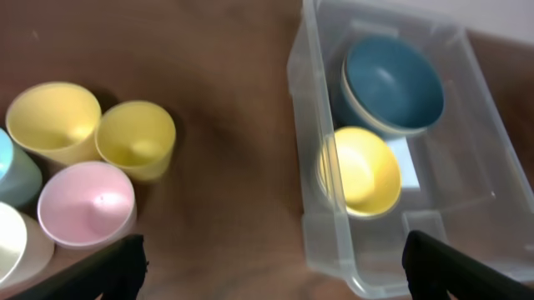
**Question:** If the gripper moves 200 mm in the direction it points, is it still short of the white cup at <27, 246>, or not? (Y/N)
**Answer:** N.

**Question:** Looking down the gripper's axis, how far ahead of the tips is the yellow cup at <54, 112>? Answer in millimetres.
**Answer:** Approx. 210 mm.

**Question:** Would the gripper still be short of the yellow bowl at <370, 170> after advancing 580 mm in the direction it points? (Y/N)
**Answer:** N.

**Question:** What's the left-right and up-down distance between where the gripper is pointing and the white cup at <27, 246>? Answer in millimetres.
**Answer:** Left: 201 mm; down: 97 mm.

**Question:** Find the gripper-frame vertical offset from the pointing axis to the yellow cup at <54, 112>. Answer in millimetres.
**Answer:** Down: 20 mm.

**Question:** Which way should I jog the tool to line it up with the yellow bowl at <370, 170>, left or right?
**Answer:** Right.

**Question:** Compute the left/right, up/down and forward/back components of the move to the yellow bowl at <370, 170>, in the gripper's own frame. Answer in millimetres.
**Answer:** Right: 149 mm; down: 131 mm; forward: 276 mm.

